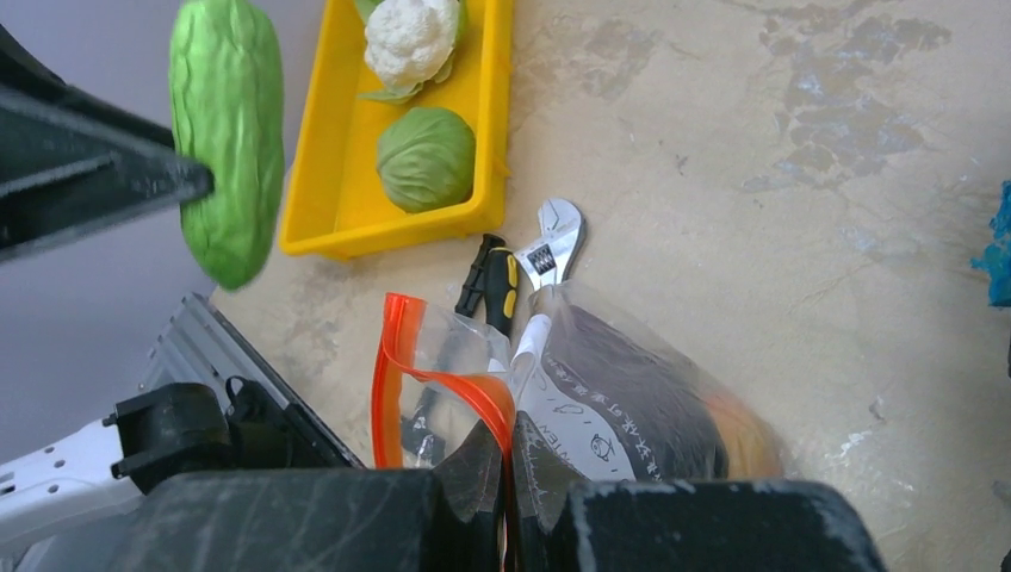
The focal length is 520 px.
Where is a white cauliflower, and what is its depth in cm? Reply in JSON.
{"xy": [411, 26], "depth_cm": 52.2}
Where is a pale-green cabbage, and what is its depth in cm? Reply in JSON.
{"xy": [426, 145], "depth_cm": 44.9}
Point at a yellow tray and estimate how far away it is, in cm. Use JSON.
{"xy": [332, 207], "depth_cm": 58.9}
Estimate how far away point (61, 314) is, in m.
0.582
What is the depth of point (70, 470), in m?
0.372
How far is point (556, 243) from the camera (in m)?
0.438
